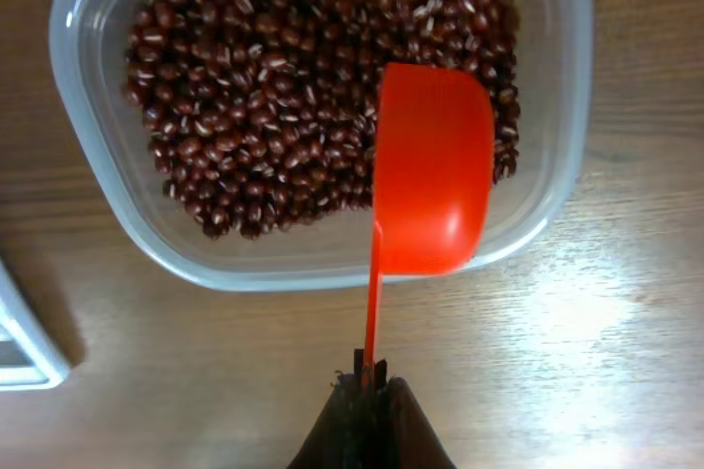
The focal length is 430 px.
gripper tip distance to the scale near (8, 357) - 29 centimetres
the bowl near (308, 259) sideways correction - 3 centimetres left
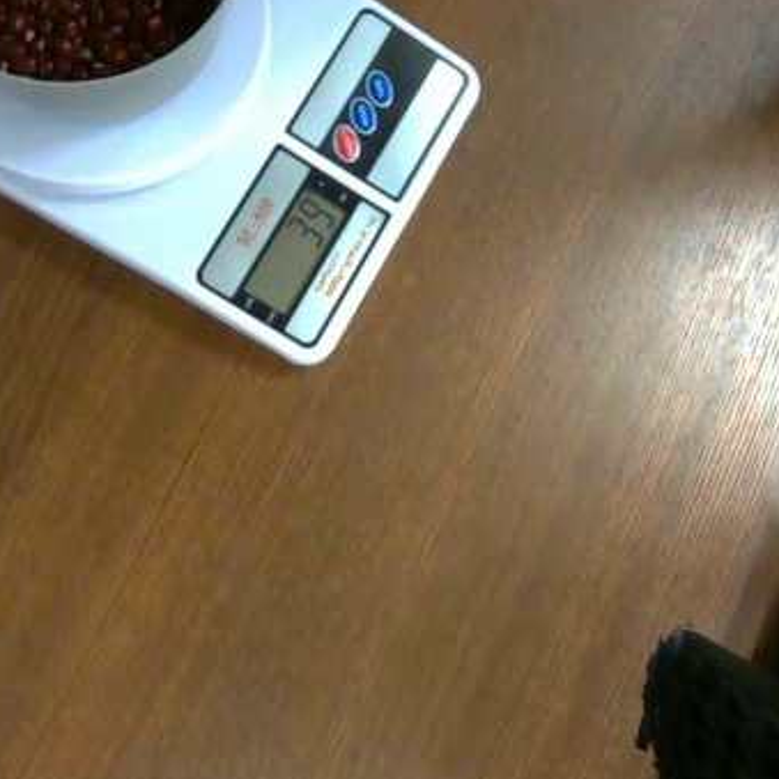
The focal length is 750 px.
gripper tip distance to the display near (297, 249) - 23 centimetres
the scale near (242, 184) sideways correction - 3 centimetres left
